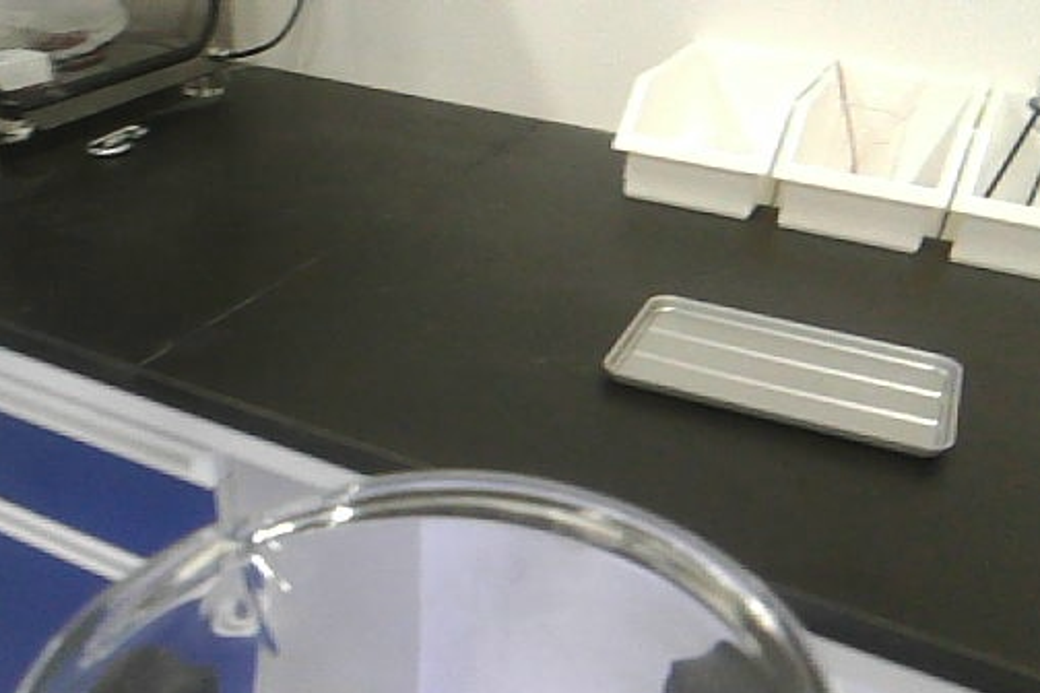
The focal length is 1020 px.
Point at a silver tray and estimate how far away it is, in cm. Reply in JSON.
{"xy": [836, 382], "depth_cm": 74.4}
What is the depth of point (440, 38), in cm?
131.2
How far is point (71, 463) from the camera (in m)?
0.871
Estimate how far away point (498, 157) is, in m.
1.161
